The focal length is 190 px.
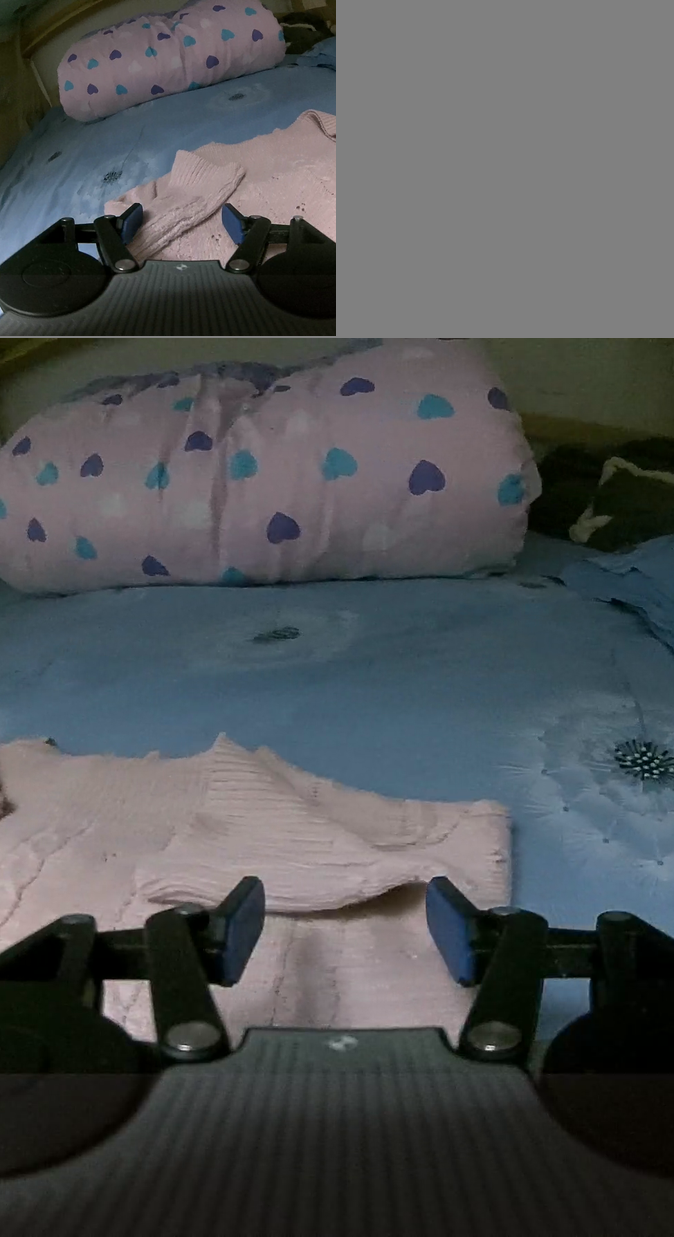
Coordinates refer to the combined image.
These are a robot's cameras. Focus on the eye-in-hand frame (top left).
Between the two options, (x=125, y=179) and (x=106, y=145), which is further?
(x=106, y=145)

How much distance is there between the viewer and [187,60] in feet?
1.759

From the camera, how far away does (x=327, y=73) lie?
1.331ft

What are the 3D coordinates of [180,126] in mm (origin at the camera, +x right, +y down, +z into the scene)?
(27, -88, 406)

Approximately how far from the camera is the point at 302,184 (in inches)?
5.70

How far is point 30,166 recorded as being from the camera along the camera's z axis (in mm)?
622

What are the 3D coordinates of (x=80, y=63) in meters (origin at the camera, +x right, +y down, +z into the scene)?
(-0.323, -0.371, 0.574)

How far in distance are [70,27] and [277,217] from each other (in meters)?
1.461

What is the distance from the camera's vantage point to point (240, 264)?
0.060 m

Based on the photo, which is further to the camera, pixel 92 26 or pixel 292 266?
pixel 92 26

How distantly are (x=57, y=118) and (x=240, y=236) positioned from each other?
1420mm

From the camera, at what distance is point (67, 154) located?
549mm

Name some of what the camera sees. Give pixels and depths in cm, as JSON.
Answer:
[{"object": "blue bed sheet", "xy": [105, 145], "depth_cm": 48.3}, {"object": "small pink knit sweater", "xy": [299, 186], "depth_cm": 14.5}]

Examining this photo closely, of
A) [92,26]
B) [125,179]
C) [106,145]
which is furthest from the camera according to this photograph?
[92,26]

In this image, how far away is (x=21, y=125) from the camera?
941 millimetres

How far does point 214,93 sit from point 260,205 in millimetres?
458

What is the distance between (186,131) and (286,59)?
2.220ft

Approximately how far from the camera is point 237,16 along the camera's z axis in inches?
17.91
